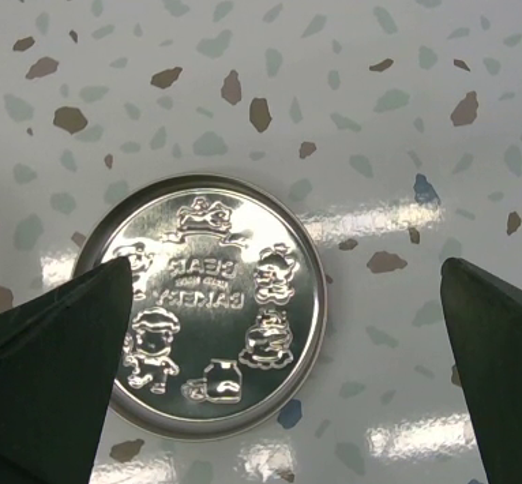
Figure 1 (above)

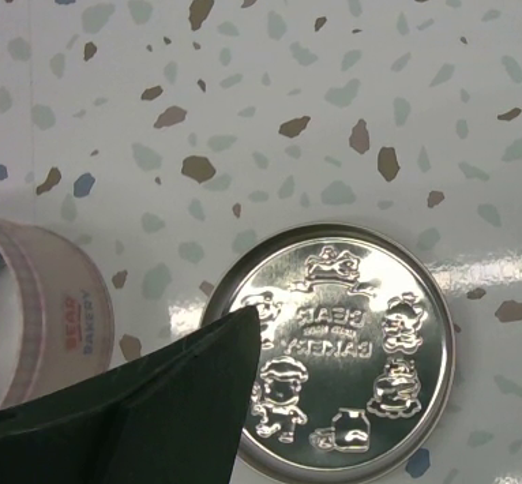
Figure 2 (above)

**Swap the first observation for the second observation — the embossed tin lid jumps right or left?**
Right

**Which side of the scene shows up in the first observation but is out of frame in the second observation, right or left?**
Right

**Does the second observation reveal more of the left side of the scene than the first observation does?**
Yes

